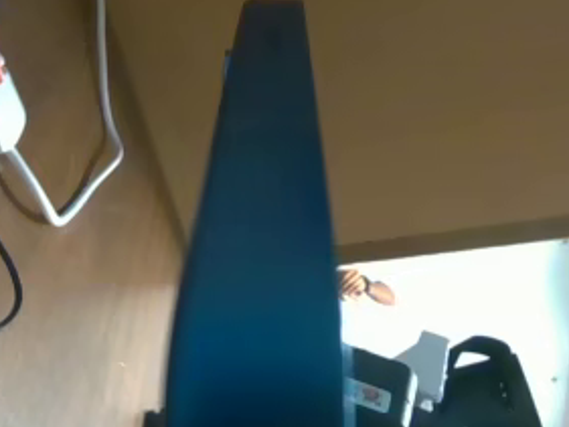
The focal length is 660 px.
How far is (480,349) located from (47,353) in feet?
1.050

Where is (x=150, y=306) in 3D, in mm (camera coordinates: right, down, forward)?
(-151, 106, 735)

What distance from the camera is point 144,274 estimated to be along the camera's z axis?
73.2 cm

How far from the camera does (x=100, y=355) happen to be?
0.566m

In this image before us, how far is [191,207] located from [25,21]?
1.342ft

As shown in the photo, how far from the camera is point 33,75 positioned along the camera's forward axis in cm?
54.8

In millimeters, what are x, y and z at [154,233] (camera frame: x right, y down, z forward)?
(-159, 26, 806)

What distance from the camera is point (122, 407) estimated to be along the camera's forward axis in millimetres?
597

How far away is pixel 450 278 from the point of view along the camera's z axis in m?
3.147

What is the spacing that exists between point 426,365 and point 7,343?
12.36 inches

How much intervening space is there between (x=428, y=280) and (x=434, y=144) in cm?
236.4

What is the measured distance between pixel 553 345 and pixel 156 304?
305.9 cm

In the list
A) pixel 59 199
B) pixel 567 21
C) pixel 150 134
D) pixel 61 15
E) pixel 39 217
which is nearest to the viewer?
pixel 39 217

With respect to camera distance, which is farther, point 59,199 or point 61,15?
point 61,15

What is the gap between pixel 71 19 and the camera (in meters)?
0.661

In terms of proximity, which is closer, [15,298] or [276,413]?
[276,413]

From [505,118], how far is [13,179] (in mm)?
613

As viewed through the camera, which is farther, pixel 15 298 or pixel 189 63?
pixel 189 63

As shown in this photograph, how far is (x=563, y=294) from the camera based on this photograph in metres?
3.193

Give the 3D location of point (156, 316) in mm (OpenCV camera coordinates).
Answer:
(-148, 120, 754)

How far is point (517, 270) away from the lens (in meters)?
3.137

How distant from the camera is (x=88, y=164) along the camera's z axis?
24.73 inches

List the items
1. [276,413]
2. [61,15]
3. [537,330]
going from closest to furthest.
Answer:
1. [276,413]
2. [61,15]
3. [537,330]
